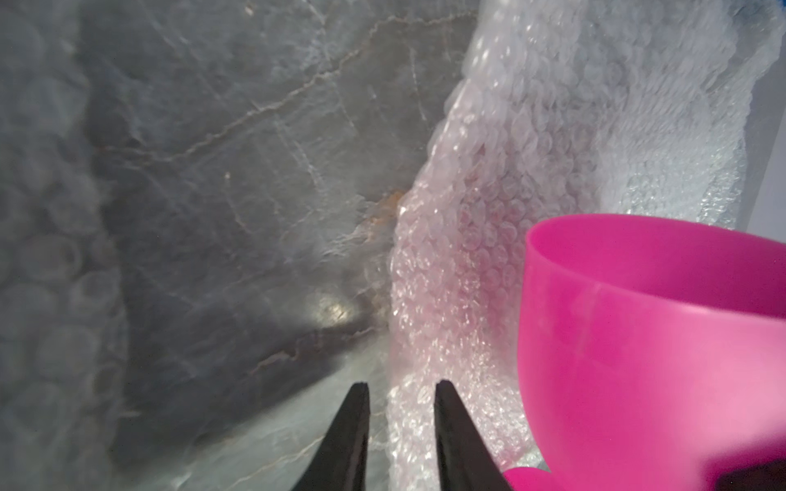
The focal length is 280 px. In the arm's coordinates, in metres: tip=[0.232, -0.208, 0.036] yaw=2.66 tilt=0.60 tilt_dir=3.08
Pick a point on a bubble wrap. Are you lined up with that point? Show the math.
Bubble wrap: at (599, 103)
Spot straight below the gripper: (368, 363)
Offset right in the picture ≈ 0.136 m
Offset up in the picture ≈ 0.105 m
Picture right, in the arm's axes = (cos(yaw), sin(yaw)) = (cos(2.66), sin(2.66)) = (-0.886, 0.463)
Picture up, in the arm's axes = (-sin(yaw), cos(yaw)) = (-0.463, -0.886)
Move = offset right · picture right + offset up · picture up = 0.136 · (-0.886, 0.463) + 0.105 · (-0.463, -0.886) = (-0.169, -0.030) m
New position = tip + move = (0.232, -0.208) + (-0.169, -0.030) = (0.063, -0.238) m
Distance to move = √((-0.169)² + (-0.030)²) = 0.172 m
Lined up (within 0.02 m)? 0.172 ≥ 0.02, so no
